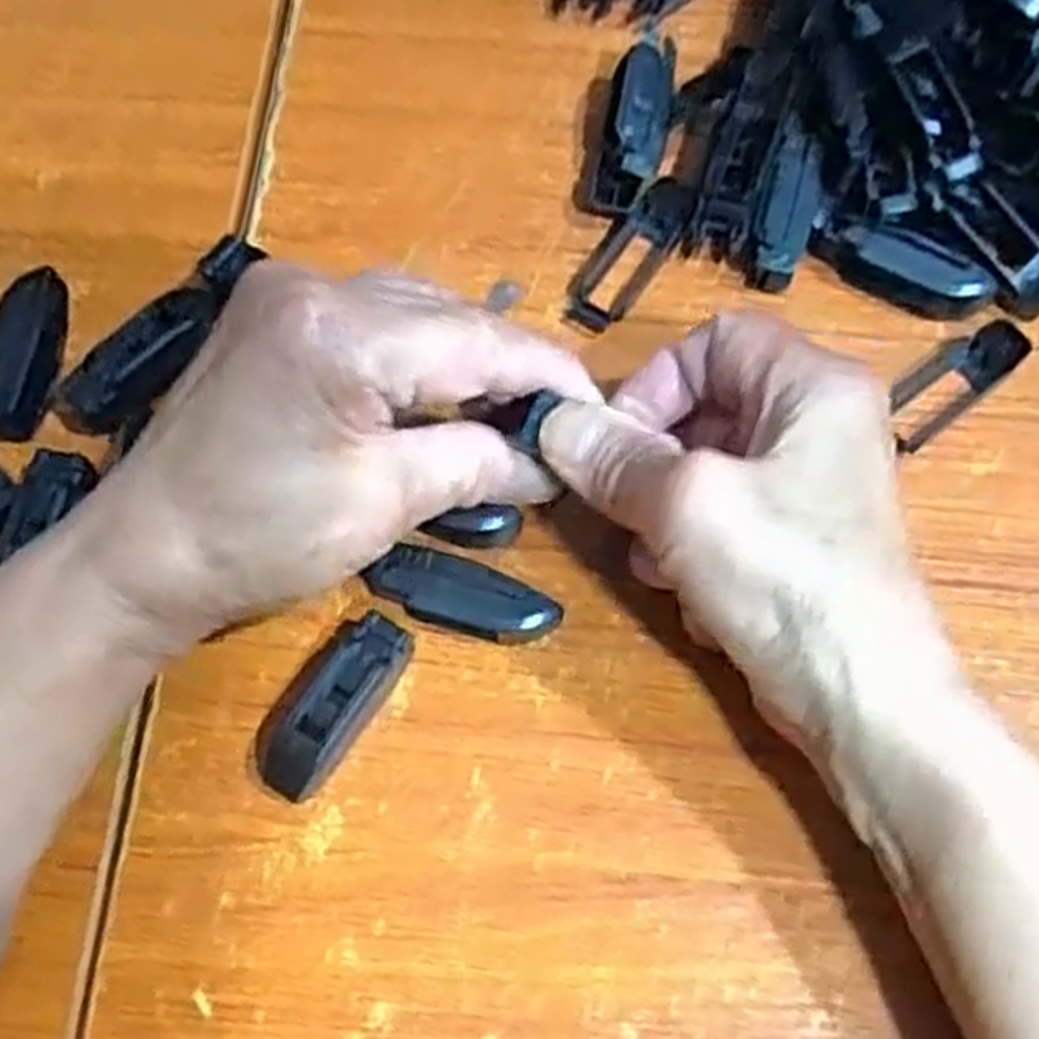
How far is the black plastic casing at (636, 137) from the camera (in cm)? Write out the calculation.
Edges: (650, 34), (612, 217)
True size ≈ 6.0 cm
Size in pixels = √((650 - 612)² + (217 - 34)²) = 187 px
Focal length ≈ 1140 px
Depth = focal length × true size / size in pixels = 1140 × 6.0 / 187 = 36.6 cm
